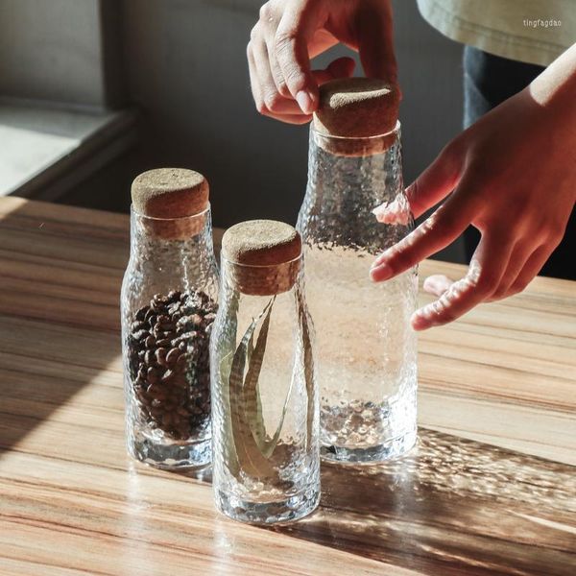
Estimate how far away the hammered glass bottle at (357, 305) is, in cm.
133.3
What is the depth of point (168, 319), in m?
1.327
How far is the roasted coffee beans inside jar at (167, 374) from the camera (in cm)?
132.5
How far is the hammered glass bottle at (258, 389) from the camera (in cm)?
126.5
